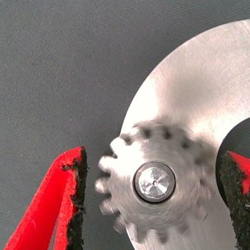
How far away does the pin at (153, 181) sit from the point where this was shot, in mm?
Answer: Approximately 108 millimeters.
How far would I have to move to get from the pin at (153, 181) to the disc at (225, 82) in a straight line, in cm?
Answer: Roughly 5.7 centimeters in a straight line.
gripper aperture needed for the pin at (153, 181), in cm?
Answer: About 1.5 centimeters.
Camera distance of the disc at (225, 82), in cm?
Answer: I'd say 13.7 centimeters.
